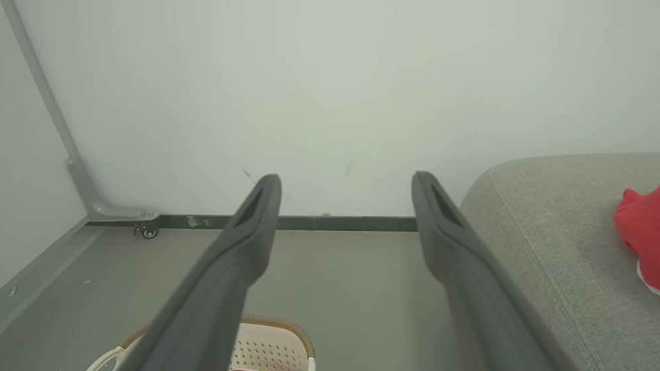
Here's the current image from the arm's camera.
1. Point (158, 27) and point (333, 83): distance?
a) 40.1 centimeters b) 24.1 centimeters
a
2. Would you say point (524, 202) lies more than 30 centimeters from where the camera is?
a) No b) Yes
b
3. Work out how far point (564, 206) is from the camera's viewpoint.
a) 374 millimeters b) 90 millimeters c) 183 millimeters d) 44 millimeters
a
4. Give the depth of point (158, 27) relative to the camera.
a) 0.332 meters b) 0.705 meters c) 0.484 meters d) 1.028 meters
b
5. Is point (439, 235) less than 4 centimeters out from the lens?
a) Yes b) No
b
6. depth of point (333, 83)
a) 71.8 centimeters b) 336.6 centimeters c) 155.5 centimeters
a
